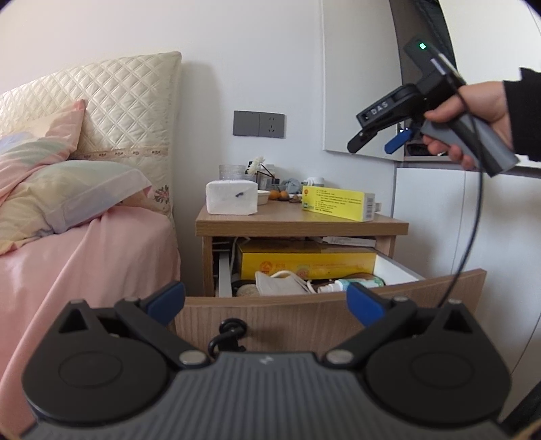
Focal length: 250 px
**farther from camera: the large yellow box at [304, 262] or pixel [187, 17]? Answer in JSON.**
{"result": "pixel [187, 17]"}

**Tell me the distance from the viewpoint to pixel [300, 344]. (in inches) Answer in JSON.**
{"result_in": 8.2}

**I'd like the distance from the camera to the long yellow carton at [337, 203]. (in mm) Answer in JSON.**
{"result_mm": 458}

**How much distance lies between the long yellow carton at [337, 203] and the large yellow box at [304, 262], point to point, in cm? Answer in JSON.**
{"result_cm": 12.9}

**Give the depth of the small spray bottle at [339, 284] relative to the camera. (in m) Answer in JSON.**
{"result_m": 0.414}

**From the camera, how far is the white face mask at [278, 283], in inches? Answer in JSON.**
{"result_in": 14.8}

